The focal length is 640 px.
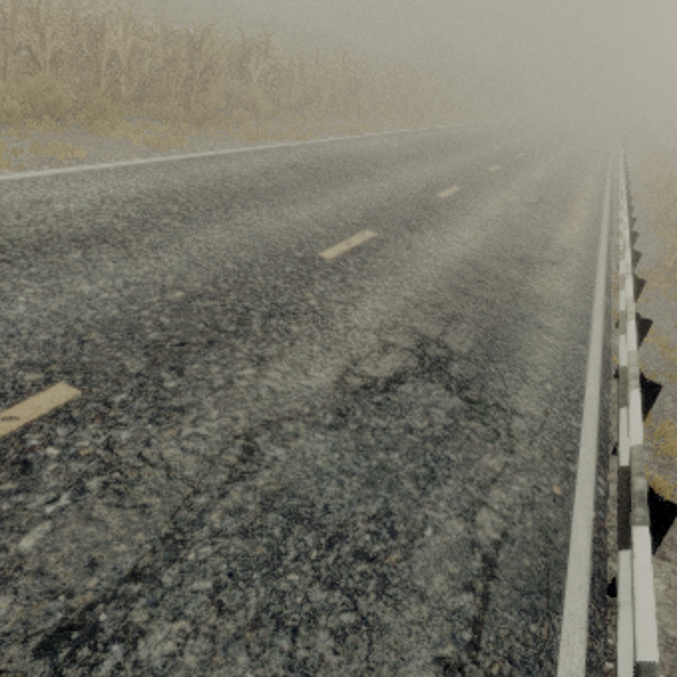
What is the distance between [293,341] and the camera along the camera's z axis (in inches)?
236

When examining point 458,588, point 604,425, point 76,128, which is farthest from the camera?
point 76,128

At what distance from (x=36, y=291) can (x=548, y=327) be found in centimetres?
589

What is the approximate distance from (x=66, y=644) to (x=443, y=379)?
12.8 feet

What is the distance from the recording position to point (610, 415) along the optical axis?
6773 millimetres

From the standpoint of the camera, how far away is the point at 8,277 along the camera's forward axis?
577cm

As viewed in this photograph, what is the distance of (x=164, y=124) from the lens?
43.7 ft

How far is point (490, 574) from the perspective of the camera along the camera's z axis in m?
4.05

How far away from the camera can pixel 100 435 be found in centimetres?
427

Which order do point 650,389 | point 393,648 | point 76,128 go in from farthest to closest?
point 76,128 → point 650,389 → point 393,648

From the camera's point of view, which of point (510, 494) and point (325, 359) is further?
point (325, 359)

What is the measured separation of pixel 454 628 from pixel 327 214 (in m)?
7.23

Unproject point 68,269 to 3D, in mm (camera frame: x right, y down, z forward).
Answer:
(-2388, -636, 6156)

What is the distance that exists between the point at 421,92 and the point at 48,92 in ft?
68.1

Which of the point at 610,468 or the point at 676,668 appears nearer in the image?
the point at 676,668

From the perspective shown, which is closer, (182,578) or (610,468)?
(182,578)

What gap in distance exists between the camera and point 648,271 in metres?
13.0

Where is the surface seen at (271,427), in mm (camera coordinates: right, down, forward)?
(-449, 637, 4771)

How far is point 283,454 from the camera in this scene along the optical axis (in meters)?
4.53

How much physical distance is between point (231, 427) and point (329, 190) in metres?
7.31

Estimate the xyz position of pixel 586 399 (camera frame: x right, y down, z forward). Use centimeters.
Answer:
(275, 66, 671)

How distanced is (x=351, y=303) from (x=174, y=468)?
11.0 ft

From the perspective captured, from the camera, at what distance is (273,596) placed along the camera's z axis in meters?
3.51
